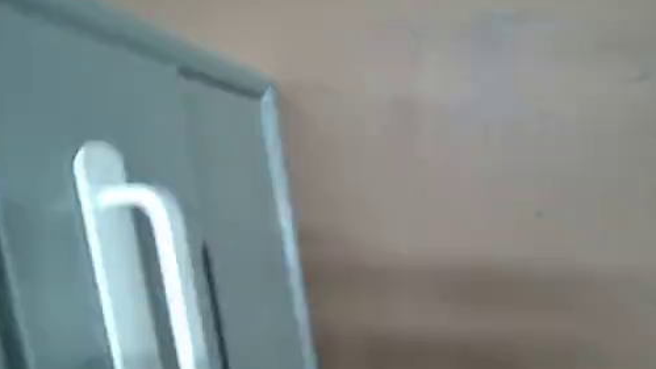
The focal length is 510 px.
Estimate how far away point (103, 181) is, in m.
0.22
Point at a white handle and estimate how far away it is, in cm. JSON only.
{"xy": [109, 197], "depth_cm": 21.8}
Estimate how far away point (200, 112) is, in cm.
33.7
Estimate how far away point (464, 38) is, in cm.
42.1
